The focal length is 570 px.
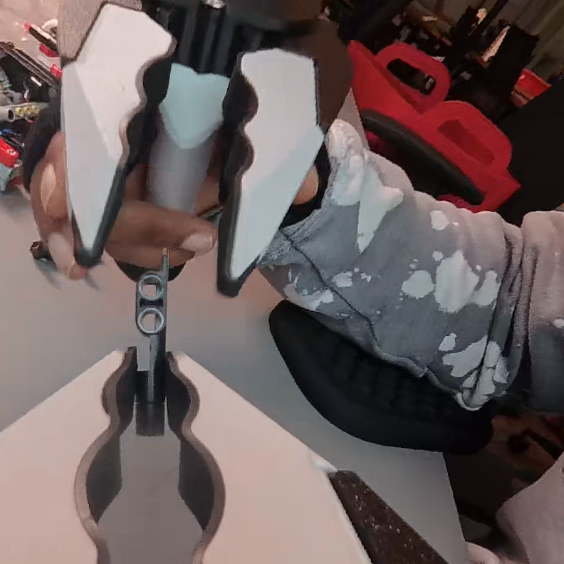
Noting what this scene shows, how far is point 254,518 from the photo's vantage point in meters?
0.081

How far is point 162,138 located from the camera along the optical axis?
237 mm

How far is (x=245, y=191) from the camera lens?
156 millimetres

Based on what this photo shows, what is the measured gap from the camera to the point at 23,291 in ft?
0.933

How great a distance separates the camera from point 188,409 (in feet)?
0.359

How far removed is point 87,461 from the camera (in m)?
0.088

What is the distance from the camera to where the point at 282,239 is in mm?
344

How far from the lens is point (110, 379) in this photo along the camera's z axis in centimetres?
11.2
